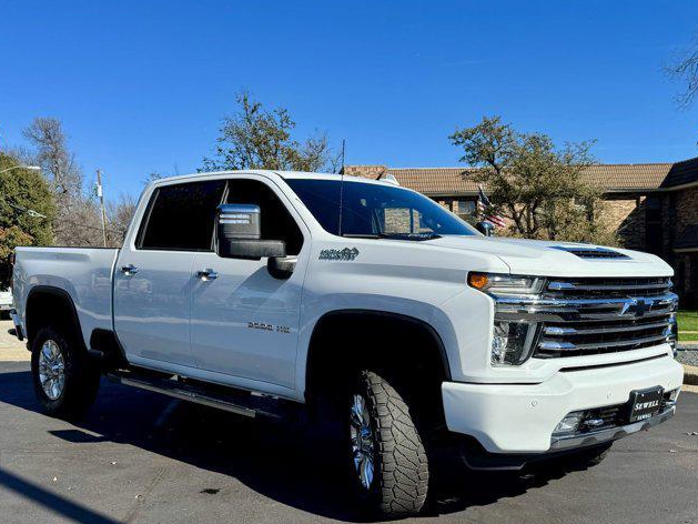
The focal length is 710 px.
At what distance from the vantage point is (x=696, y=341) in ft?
47.6

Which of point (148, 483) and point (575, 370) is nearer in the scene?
point (575, 370)

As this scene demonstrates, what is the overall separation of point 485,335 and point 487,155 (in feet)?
86.2

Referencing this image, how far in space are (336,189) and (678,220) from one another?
3429 centimetres

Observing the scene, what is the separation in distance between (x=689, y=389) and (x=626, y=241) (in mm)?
28035

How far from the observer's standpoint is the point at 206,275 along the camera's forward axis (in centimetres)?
498

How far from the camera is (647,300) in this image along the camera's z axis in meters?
4.03

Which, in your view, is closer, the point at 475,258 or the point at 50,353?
the point at 475,258

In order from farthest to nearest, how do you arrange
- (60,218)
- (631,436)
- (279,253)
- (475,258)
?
(60,218) → (631,436) → (279,253) → (475,258)

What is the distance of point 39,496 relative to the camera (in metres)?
4.48

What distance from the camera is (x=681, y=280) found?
33512mm

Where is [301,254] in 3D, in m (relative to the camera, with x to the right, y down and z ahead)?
(-0.30, -0.05, 4.46)

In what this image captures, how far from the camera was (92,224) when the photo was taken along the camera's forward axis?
51.4 metres

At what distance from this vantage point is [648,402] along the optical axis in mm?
3878

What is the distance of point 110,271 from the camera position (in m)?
5.91

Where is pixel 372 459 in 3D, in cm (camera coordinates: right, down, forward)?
(13, 110, 396)

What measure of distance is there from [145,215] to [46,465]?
6.90 ft

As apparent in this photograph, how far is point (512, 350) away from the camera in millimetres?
3516

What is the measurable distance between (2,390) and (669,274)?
7596mm

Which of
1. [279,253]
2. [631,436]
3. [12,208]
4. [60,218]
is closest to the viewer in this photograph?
[279,253]

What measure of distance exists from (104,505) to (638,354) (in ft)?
10.8

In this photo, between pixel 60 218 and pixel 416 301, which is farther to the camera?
pixel 60 218

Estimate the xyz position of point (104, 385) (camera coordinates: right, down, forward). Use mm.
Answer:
(-3048, 1545, 8810)
